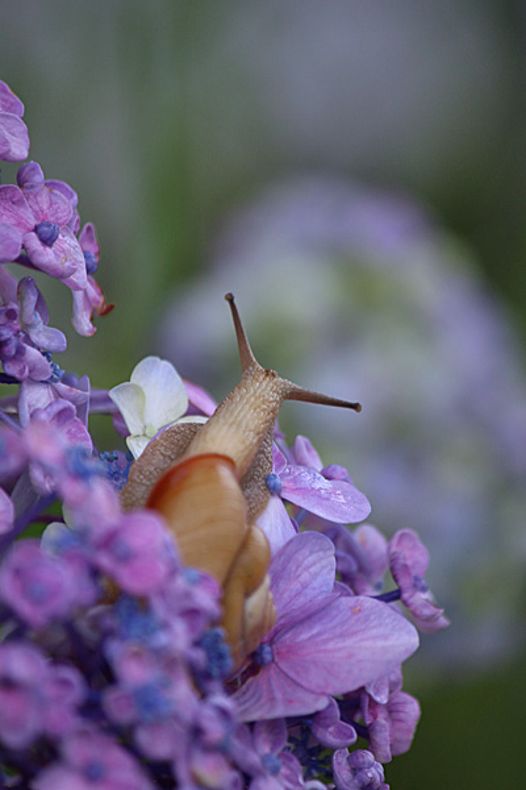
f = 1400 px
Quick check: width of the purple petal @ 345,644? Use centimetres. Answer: about 1.2cm
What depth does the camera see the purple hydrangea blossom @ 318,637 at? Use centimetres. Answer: about 17.7cm
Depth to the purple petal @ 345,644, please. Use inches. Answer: about 6.9in
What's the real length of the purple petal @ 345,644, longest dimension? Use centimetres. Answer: about 1.8cm
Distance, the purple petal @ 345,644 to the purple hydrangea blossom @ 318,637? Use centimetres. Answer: about 0.4cm
